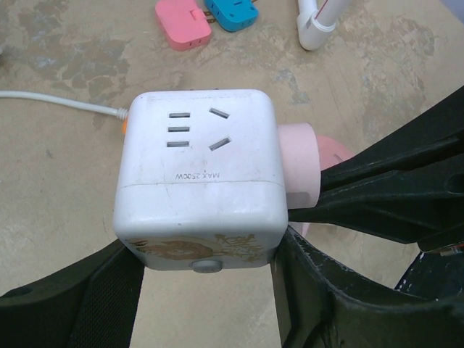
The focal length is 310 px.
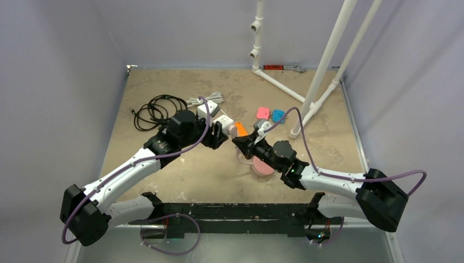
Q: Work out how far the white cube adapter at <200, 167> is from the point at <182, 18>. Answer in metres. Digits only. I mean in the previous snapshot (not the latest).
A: 0.338
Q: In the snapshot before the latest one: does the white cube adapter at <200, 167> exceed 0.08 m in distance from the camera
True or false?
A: True.
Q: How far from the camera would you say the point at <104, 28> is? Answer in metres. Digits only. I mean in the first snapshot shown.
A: 0.369
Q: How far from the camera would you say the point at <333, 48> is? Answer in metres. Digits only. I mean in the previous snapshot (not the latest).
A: 0.446
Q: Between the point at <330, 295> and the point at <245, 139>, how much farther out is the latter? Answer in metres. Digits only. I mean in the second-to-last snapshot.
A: 0.029
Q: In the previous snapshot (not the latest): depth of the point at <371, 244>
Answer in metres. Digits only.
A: 0.376
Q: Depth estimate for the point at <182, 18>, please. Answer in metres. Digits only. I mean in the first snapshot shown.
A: 0.379
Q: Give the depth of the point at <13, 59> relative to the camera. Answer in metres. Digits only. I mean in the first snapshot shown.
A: 0.333
